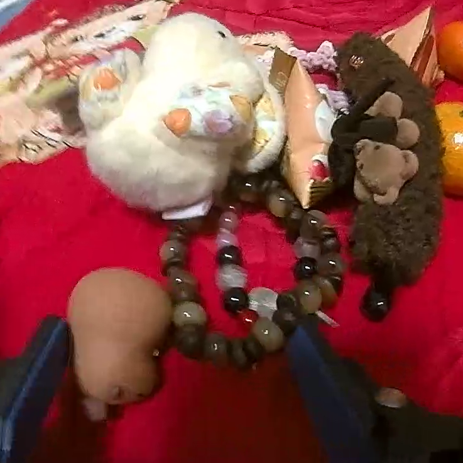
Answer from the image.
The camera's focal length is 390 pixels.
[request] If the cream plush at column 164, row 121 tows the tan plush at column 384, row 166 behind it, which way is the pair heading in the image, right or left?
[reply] left
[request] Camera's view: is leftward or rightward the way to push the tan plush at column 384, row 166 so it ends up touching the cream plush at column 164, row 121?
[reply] leftward
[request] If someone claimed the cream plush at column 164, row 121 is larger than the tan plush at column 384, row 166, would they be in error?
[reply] no
